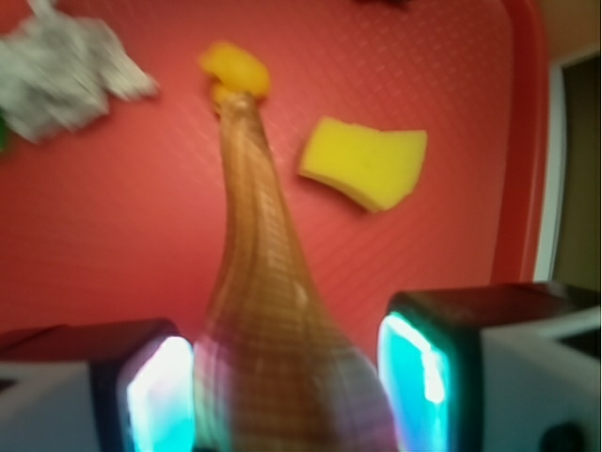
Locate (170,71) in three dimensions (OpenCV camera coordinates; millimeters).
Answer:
(-64, -89, 168)

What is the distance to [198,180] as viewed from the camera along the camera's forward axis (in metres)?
0.17

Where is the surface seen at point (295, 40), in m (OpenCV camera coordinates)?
(0.006, -0.111, 0.178)

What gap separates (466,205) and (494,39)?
0.12 m

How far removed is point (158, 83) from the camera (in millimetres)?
167

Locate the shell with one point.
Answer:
(262, 283)

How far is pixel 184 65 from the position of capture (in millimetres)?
169

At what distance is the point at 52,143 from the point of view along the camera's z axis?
15.8 centimetres

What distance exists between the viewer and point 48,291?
0.16 m

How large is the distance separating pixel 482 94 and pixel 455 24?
50mm

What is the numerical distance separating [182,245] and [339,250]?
0.293 feet

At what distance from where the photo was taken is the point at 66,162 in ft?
0.53

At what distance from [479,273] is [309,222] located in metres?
0.12

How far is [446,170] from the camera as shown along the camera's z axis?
7.65 inches

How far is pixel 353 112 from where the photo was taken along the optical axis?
18.4 cm
